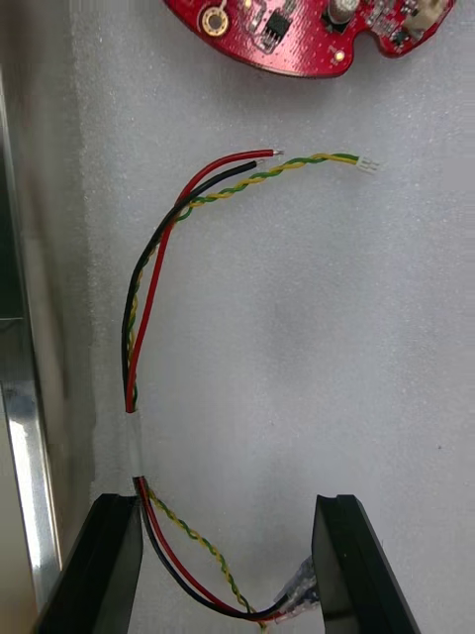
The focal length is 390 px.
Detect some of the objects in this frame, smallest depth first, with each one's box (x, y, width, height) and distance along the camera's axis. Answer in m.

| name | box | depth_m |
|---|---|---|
| red circuit board | [165, 0, 291, 77] | 0.094 |
| wire harness | [121, 150, 256, 480] | 0.144 |

